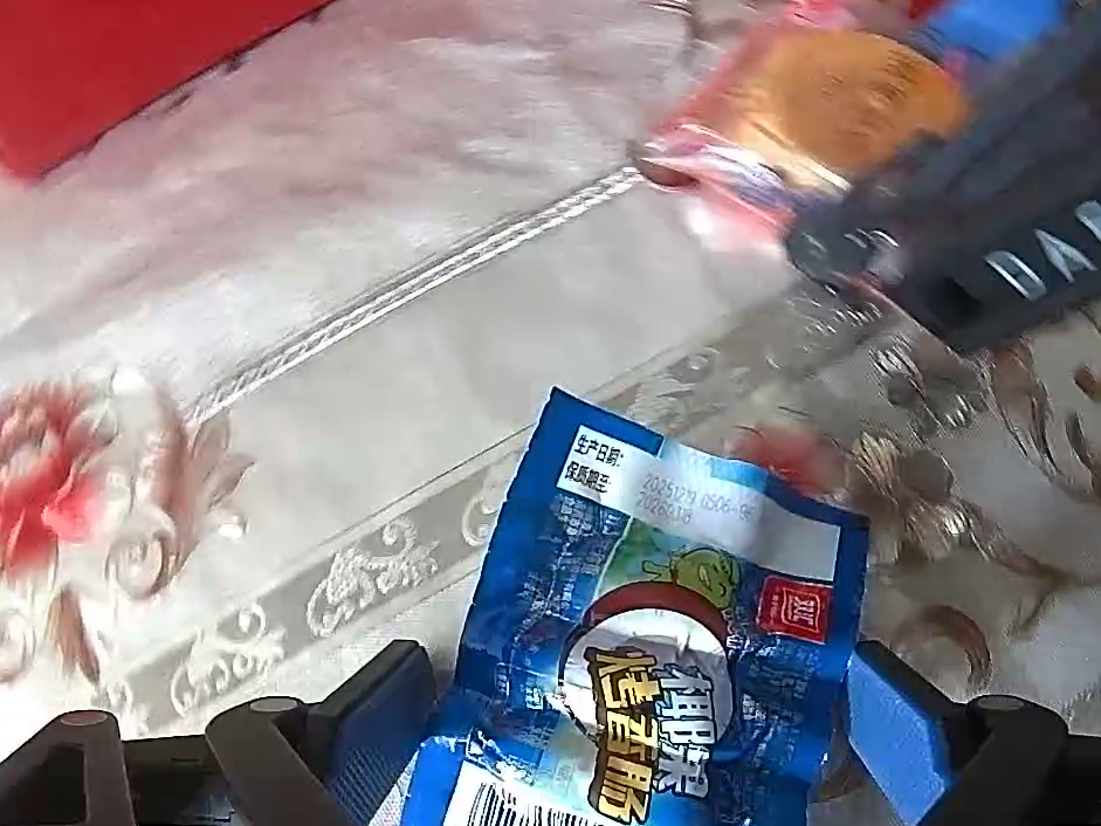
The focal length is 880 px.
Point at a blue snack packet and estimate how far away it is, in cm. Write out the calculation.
Pixel: (634, 720)
Endpoints: (464, 625), (826, 748)
Size in pixels = sqrt((826 - 464)**2 + (748 - 625)**2) = 382 px
True size ~ 6.5 cm
Depth = focal length * true size / size in pixels = 880 * 6.5 / 382 = 15.0 cm
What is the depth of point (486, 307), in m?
0.183
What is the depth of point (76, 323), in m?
0.183
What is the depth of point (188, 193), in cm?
19.5
